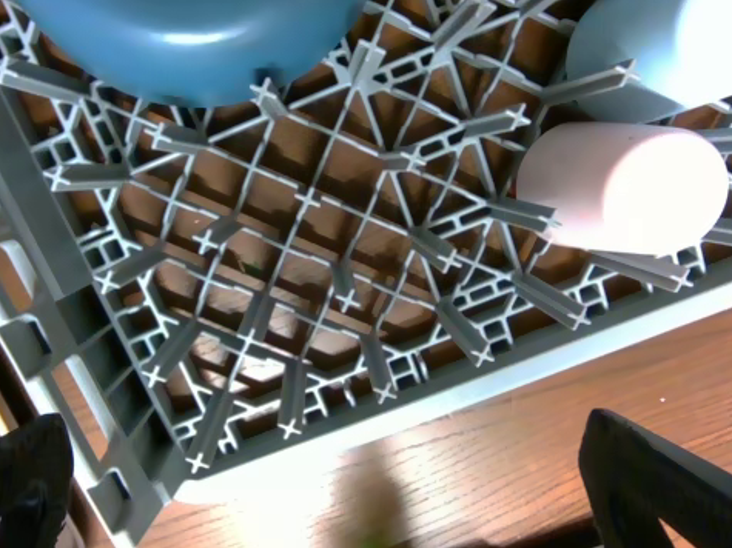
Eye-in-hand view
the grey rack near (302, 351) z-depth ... 34 cm
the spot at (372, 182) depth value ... 32 cm
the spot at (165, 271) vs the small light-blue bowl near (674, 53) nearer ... the small light-blue bowl near (674, 53)
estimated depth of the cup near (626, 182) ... 23 cm
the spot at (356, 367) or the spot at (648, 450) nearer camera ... the spot at (648, 450)
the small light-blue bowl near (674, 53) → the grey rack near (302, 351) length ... 26 cm
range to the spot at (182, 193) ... 31 cm
